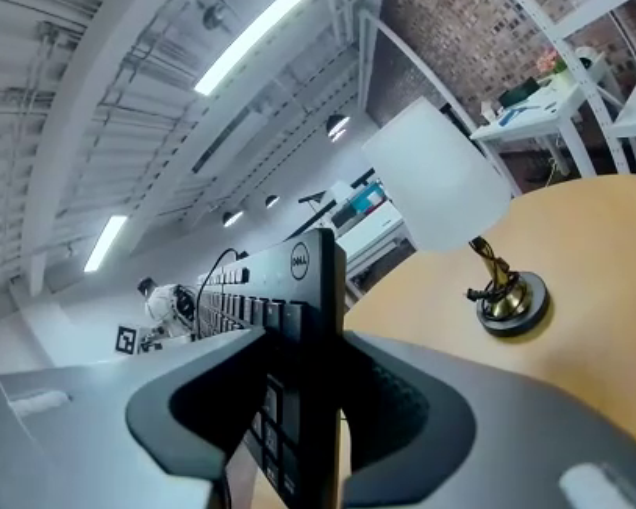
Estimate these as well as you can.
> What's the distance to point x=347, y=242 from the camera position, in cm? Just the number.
164.4
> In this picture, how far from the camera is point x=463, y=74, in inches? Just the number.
76.6
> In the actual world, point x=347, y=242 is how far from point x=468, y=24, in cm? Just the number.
223.7
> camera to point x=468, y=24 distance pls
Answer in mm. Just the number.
1299
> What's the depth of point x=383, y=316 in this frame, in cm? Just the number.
67.7
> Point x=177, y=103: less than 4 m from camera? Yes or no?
yes
